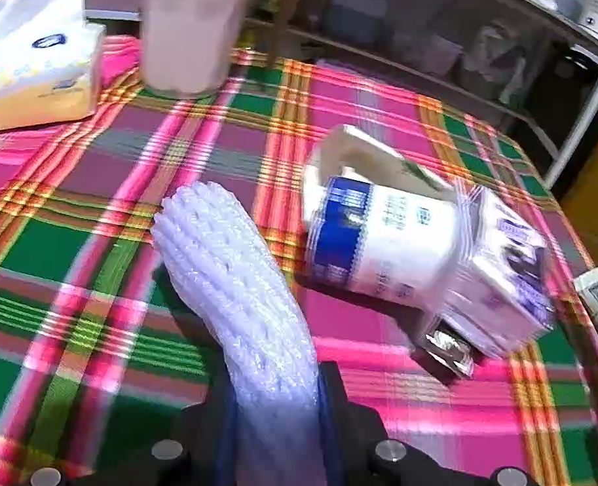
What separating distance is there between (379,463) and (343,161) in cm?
17.2

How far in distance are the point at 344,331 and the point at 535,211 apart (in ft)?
0.826

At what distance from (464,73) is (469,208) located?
1073 mm

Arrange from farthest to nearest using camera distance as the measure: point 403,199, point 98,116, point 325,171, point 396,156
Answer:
point 98,116 > point 325,171 > point 396,156 > point 403,199

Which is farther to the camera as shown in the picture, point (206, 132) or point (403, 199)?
point (206, 132)

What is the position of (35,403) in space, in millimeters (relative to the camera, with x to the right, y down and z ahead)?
(-94, 56, 113)

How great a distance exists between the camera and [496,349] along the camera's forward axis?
0.166 meters

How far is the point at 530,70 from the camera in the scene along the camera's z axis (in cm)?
106.5

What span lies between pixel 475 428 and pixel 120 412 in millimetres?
147

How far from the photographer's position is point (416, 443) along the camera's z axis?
14.2cm

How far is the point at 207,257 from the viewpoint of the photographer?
0.402 feet

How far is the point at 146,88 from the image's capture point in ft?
0.978

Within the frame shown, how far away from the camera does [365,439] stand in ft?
0.264

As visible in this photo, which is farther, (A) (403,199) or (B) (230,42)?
(B) (230,42)

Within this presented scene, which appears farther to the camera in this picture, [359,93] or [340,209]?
[359,93]

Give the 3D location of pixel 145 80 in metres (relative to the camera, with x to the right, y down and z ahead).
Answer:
(-0.123, -0.135, 0.295)

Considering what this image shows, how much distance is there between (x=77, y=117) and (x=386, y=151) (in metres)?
0.202

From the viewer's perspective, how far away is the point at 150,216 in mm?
196

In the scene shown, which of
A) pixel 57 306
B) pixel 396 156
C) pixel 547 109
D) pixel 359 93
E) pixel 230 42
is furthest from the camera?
pixel 547 109

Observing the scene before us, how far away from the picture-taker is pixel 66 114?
230 mm

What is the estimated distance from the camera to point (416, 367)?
0.171 m

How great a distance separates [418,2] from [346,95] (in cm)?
96.5

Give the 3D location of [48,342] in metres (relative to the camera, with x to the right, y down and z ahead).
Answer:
(-0.098, 0.038, 0.132)
